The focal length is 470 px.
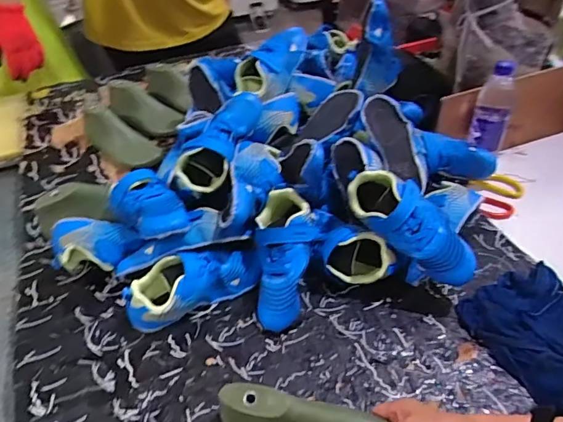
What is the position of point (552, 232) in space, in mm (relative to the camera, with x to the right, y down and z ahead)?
(517, 42, 900)

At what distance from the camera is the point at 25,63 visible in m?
1.152

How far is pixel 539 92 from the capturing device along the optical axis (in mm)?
1008

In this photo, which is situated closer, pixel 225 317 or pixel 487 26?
pixel 225 317

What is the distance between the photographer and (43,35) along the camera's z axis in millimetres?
1184

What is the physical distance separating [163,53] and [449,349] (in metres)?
1.085

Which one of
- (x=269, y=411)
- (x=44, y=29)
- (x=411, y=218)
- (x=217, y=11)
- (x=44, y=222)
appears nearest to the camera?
(x=269, y=411)

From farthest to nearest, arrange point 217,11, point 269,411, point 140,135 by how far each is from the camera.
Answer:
point 217,11 → point 140,135 → point 269,411

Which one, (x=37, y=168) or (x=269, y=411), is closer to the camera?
(x=269, y=411)

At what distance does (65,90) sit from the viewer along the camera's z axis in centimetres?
118.6

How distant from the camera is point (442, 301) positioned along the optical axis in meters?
0.721

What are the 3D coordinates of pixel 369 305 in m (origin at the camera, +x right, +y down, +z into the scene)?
(0.134, 0.144, 0.715)

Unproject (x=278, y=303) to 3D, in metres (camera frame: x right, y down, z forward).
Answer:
(-0.005, 0.132, 0.669)

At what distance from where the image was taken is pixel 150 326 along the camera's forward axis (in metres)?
0.679

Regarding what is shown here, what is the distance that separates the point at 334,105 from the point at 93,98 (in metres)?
0.623

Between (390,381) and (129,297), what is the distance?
0.374 m

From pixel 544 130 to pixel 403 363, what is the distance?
0.731 meters

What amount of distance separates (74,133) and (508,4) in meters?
0.939

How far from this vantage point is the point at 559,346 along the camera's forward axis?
649mm

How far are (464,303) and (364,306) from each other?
148mm

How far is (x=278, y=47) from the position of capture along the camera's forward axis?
96.0 centimetres

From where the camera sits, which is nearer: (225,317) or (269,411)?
(269,411)

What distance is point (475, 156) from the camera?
91.2 centimetres
